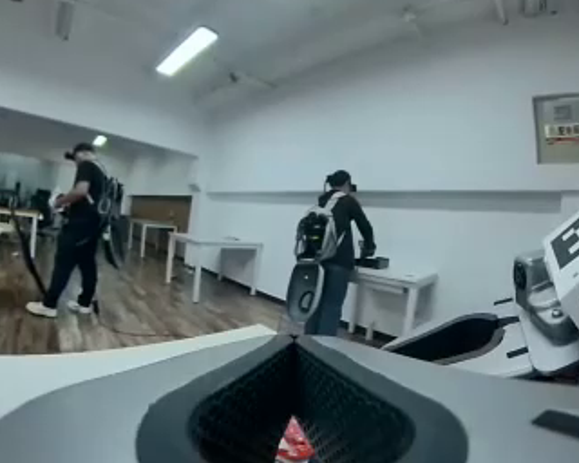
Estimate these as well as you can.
### In this picture, how far from the camera is the surface at 505,306? Tell me briefly.
Close to 0.16 m.

### camera distance: the surface at 274,221 less than the surface at 371,44?
No.

### Please report the distance between the lens and the surface at 42,203. Tell me briefly.
Around 4.19 m.

### What depth would a depth sensor at the camera report for the surface at 143,301? Tell me briefly.
Depth: 2.75 m.

